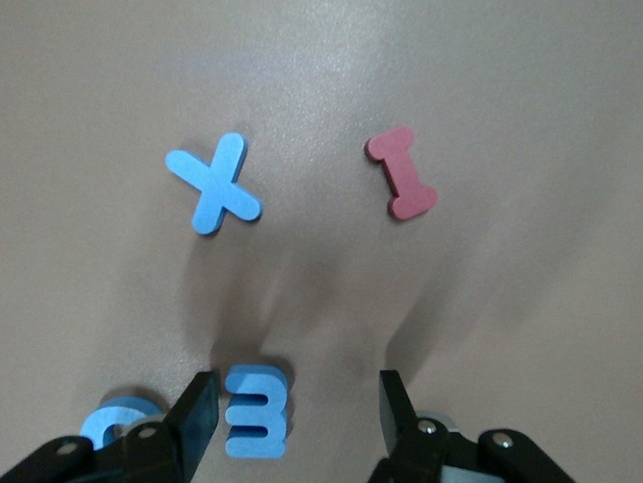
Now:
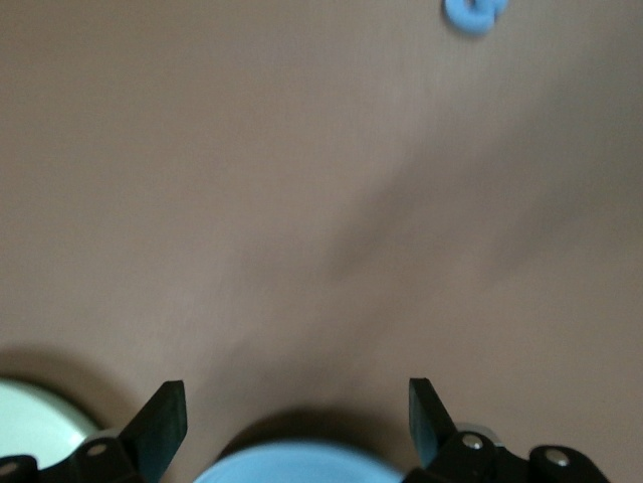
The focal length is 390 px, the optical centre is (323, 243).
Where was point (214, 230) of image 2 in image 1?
out of view
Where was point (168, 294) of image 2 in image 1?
out of view
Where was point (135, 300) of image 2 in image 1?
out of view
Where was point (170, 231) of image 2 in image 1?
out of view
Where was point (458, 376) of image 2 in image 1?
out of view
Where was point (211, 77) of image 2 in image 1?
out of view
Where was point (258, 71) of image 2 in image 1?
out of view
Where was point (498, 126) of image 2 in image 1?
out of view
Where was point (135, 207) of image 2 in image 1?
out of view
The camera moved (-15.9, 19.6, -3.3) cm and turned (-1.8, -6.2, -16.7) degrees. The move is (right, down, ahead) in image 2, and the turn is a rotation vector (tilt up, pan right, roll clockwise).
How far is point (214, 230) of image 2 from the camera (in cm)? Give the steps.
Match in image 1: out of view, so can't triangulate
Depth by eye ≈ 24.5 cm
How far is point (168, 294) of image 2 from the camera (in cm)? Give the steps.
Match in image 1: out of view, so can't triangulate
Depth by eye ≈ 25.6 cm
